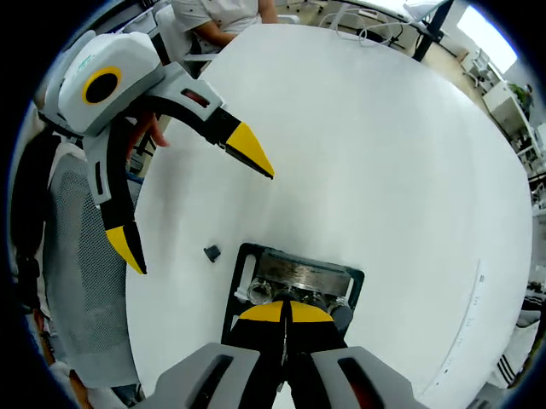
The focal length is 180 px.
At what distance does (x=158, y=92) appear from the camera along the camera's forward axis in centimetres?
8.5

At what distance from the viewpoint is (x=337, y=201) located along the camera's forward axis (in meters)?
0.19

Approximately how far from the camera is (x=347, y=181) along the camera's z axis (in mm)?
192

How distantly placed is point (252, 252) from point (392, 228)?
0.16 metres

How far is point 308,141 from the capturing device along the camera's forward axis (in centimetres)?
20.1

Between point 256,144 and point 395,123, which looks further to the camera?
point 395,123

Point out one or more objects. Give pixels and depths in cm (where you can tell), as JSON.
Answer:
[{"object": "chair", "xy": [85, 281]}, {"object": "vials", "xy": [258, 292], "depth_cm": 13.3}]

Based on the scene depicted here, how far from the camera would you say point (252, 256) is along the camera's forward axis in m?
0.18

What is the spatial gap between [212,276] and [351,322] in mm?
168

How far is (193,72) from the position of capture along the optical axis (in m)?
0.59

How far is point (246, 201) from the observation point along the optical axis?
0.20 meters

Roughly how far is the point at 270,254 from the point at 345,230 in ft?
0.29

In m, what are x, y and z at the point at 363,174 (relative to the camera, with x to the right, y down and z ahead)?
(0.095, -0.048, 0.192)

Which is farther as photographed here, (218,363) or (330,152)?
(330,152)

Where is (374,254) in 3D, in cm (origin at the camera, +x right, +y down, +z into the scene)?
(10.3, 4.3, 17.9)

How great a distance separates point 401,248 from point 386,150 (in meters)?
0.12

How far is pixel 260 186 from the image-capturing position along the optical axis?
19.6 centimetres

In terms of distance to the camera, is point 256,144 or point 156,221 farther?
point 156,221
